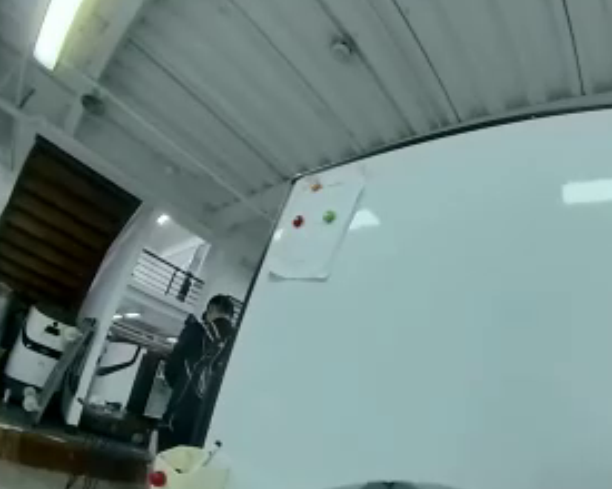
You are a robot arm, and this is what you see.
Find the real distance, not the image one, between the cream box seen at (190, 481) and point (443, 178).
687 mm.

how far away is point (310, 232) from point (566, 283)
513 mm.

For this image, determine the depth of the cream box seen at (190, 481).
488 mm.

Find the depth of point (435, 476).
302 mm.

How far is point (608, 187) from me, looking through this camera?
350 mm.

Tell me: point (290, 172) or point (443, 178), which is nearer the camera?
Point (443, 178).

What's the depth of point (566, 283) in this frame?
325 mm.

